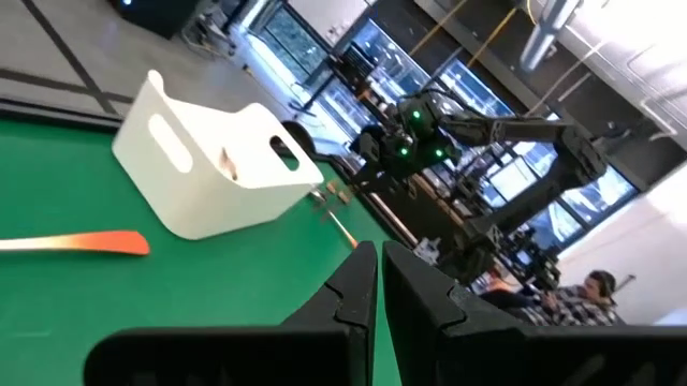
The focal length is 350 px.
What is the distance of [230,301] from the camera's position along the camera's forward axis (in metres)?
0.298

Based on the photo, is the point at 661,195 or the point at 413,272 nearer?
the point at 413,272

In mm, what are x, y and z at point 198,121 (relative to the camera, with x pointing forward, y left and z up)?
(382, 164, 83)

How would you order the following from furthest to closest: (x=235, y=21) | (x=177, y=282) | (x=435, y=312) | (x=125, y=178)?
(x=235, y=21), (x=125, y=178), (x=177, y=282), (x=435, y=312)

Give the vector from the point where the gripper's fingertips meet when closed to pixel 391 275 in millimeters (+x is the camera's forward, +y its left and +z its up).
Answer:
(-20, -1, -1)

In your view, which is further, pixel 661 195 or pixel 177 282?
pixel 661 195

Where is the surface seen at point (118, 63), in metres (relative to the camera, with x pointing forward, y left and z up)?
(2.223, 1.474, 0.858)

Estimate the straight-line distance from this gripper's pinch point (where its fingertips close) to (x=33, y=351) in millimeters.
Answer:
193

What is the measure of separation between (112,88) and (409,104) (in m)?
2.038

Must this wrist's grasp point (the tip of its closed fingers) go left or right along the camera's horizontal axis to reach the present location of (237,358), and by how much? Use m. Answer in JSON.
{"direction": "left", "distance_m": 0.021}

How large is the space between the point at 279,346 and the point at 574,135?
0.733 meters

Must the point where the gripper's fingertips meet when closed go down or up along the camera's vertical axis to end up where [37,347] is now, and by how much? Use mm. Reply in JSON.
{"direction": "down", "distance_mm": 59}

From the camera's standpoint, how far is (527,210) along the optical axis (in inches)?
27.29

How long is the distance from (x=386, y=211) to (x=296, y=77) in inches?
169.44

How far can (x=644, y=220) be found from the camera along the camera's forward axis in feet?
12.823

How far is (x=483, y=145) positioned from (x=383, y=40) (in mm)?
4358

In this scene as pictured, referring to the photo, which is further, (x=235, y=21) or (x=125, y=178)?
(x=235, y=21)

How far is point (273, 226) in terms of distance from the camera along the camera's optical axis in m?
0.436

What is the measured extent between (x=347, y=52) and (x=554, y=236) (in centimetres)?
352.6

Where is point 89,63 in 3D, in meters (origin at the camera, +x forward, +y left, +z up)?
(1.978, 1.479, 0.764)

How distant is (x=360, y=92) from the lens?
4.653 metres

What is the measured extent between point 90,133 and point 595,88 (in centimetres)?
495.8

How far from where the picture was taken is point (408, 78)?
4.509m

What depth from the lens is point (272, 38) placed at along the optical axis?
4.759 metres

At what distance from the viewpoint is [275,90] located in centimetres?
461.4

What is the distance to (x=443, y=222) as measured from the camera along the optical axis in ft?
6.429

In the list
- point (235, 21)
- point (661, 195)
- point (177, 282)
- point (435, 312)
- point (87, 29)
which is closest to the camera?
point (435, 312)
